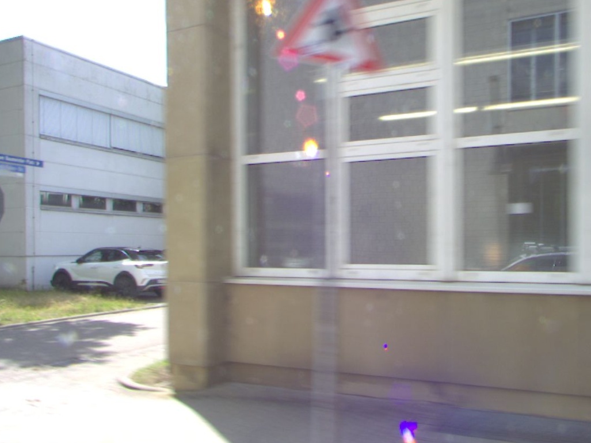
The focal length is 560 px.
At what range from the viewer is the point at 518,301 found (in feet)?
14.9

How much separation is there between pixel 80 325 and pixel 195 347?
22.0 feet

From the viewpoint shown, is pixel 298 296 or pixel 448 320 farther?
pixel 298 296

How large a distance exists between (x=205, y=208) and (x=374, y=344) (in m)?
2.14

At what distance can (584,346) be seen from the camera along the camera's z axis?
14.0ft

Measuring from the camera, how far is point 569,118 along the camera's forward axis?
8737 millimetres

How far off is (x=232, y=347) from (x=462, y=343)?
2453mm

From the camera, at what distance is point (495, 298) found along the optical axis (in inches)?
182

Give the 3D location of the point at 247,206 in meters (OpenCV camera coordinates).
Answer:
(-0.51, -0.15, 6.19)

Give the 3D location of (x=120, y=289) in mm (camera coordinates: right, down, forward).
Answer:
(-5090, 1922, 17117)

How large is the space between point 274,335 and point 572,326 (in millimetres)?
2838

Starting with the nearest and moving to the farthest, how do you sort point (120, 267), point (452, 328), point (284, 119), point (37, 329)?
point (452, 328) < point (284, 119) < point (37, 329) < point (120, 267)

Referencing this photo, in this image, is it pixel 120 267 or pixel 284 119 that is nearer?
pixel 284 119

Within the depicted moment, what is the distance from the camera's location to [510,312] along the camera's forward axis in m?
4.57

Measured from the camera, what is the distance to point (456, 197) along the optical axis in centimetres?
503

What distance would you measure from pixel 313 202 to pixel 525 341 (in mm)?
3745

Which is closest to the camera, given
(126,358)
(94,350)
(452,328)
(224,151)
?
(452,328)

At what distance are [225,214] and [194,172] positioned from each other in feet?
1.66

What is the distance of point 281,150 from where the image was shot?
7302 mm

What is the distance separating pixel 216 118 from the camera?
5.93 meters

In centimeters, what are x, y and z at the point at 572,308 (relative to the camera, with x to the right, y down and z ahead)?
(224, 67, 434)

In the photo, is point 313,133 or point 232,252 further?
point 313,133

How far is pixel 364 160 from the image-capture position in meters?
5.48
